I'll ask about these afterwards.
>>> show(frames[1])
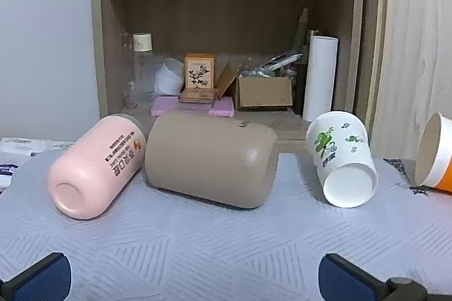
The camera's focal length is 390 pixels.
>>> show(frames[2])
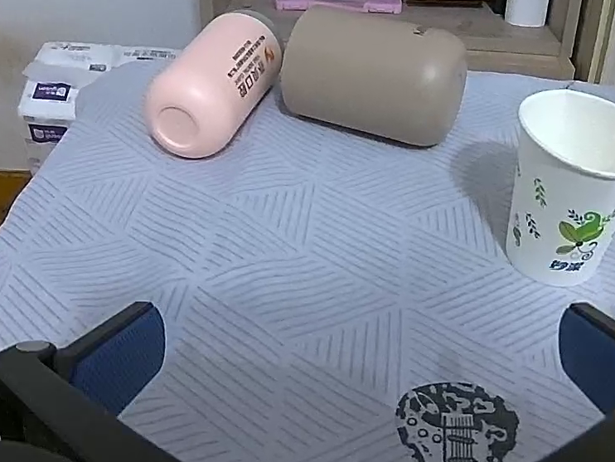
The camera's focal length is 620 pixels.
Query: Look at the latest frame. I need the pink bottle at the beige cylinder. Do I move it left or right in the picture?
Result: Right.
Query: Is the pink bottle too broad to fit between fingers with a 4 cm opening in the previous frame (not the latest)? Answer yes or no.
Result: Yes.
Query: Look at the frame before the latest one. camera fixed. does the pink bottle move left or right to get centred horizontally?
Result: Right.
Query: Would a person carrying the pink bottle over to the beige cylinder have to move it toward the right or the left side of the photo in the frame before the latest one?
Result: Right.
